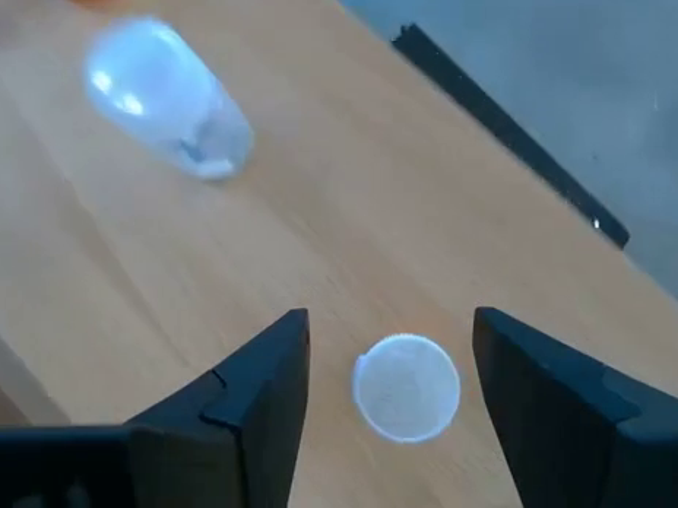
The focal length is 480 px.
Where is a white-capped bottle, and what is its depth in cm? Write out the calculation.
Location: (406, 387)
Opposite edges: (352, 388), (459, 388)
Size in the image = 459 - 352 = 107 px
True size ≈ 3.9 cm
Distance = focal length × true size / size in the image = 480 × 3.9 / 107 = 17.5 cm
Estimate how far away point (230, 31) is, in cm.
19.1
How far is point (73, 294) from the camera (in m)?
0.186
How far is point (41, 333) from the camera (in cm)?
18.6
